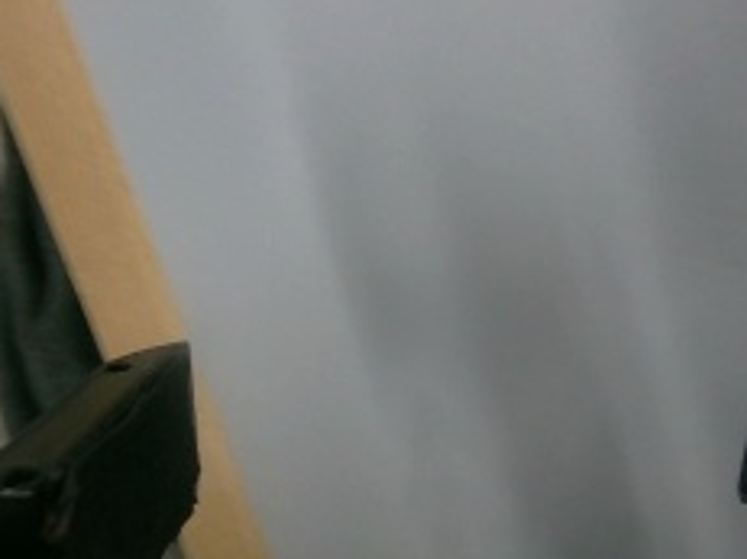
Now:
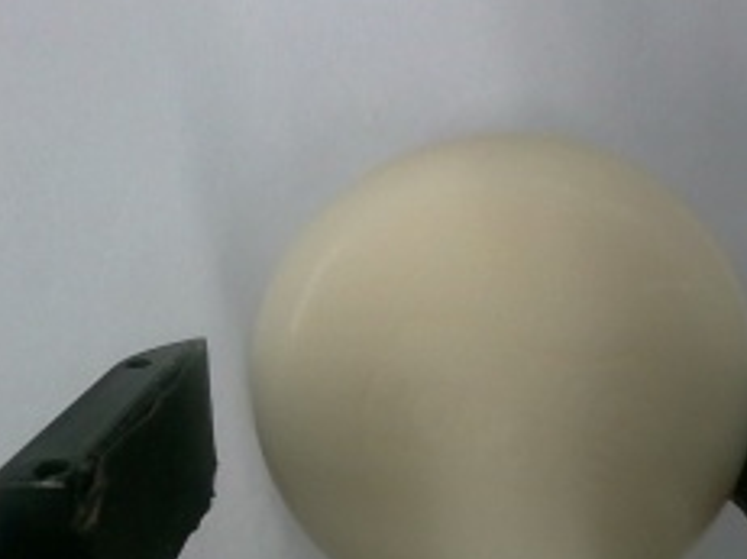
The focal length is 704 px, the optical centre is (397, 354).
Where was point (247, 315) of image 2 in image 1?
out of view
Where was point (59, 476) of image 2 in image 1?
on the gripper
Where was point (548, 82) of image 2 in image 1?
out of view
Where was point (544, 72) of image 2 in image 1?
out of view
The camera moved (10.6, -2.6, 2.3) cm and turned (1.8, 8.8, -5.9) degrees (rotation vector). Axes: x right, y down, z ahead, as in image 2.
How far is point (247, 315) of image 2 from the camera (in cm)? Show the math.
Same point in image 1: out of view, so can't triangulate
Depth ≈ 12.0 cm
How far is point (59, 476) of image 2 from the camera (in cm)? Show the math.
Same point in image 1: it moves with the camera, so can't triangulate
Depth ≈ 6.3 cm
